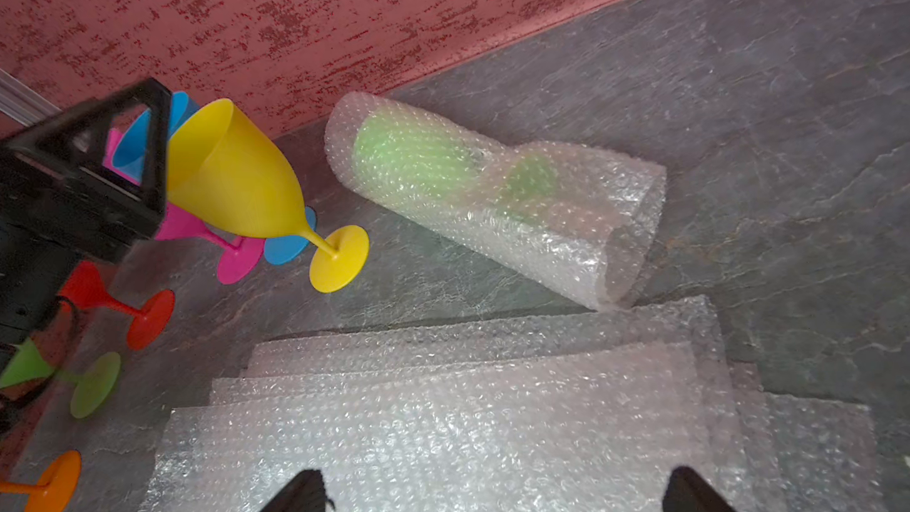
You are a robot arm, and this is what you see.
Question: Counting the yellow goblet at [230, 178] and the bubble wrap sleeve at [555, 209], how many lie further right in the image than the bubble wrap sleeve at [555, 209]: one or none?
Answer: none

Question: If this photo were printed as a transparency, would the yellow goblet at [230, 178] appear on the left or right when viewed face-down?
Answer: right

